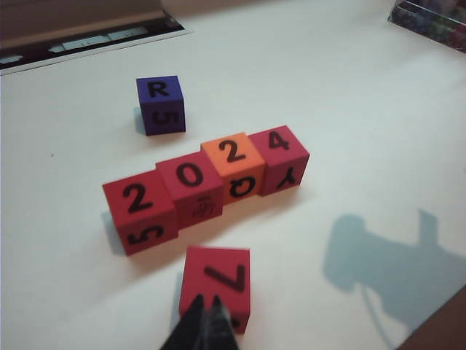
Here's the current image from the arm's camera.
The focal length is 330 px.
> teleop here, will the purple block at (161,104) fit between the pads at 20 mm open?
Nope
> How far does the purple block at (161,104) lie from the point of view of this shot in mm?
385
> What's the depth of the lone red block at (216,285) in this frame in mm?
243
